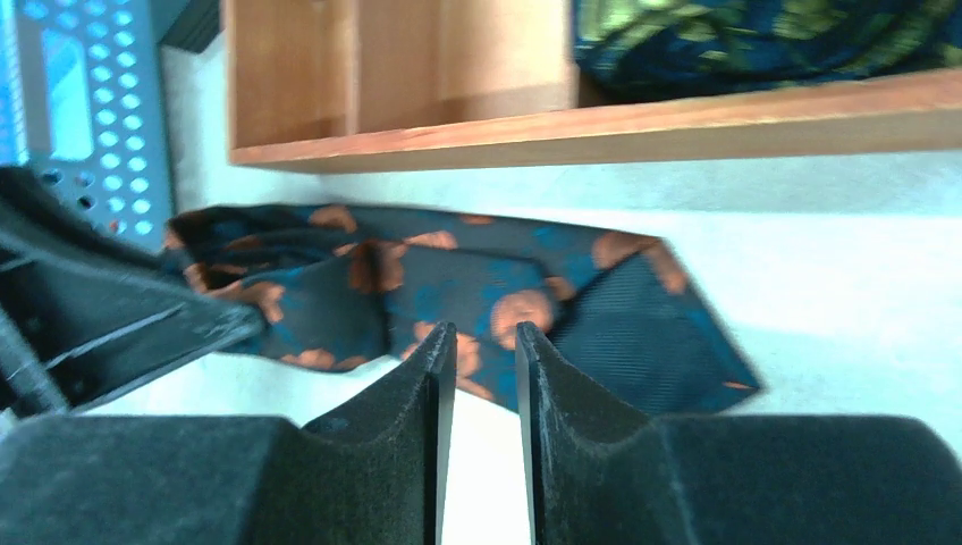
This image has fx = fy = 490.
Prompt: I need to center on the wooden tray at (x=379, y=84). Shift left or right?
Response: left

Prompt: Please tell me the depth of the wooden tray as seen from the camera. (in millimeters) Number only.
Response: 179

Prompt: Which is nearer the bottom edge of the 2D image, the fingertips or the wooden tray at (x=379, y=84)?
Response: the fingertips

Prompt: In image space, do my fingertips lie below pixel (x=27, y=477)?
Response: no

